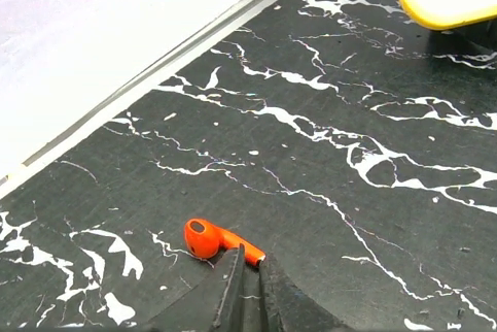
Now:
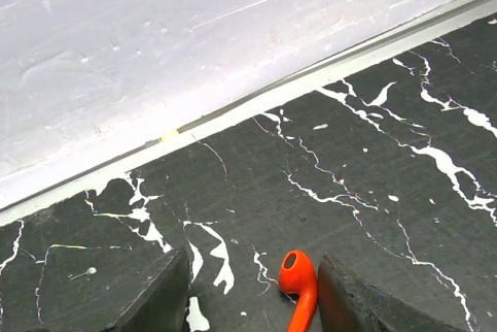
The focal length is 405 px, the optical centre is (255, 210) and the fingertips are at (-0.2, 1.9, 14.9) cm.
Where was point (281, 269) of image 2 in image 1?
[190, 236]
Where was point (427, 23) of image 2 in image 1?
[228, 19]
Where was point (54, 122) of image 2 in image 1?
out of view
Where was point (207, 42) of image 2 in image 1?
[31, 65]
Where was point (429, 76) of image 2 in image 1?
[245, 56]
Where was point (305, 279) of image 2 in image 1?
[215, 236]
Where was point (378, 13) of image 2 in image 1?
[186, 17]
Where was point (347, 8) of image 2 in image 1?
[157, 15]
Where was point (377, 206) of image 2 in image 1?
[243, 163]
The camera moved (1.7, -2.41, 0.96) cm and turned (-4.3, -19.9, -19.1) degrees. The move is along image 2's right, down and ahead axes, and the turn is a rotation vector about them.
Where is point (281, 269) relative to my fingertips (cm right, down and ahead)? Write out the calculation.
In image 1: (190, 236)
Lens distortion: small
Without the rotation = (190, 236) rotated by (4.3, 19.9, 19.1) degrees = (330, 207)
Disparity in y = 207 - 269 = -62 px
Pixels from centre = 207 - 210 = -3 px
Depth = (focal length × move down - pixels from centre × move ahead) / disparity = (405 × (-2.41) - (-3) × 0.96) / (-62) = (-976.05 - (-2.88)) / (-62) = -973.17 / (-62) = 15.7 cm
Right of the camera = (x - centre x) × depth / focal length = (281 - 255) × 15.7 / 405 = 1.0 cm
Down from the camera = (y - centre y) × depth / focal length = (269 - 210) × 15.7 / 405 = 2.3 cm
Offset = (right, down, depth) - fingertips = (1.0, 2.3, 15.7) - (-0.2, 1.9, 14.9) = (1.2, 0.4, 0.8) cm
Between the fingers? yes
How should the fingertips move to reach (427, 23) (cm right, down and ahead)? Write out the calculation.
In image 1: (228, 19)
Lens distortion: small
Without the rotation = (228, 19) rotated by (4.3, 19.9, 19.1) degrees = (450, -7)
Disparity in y = -7 - 23 = -30 px
Pixels from centre = -7 - 210 = -217 px
Depth = (focal length × move down - pixels from centre × move ahead) / disparity = (405 × (-2.41) - (-217) × 0.96) / (-30) = (-976.05 - (-208.32)) / (-30) = -767.73 / (-30) = 25.6 cm
Right of the camera ≈ 11.0 cm
Down from the camera ≈ -12.0 cm
Offset = (right, down, depth) - fingertips = (11.0, -12.0, 25.6) - (-0.2, 1.9, 14.9) = (11.2, -13.9, 10.7) cm
Between the fingers? no
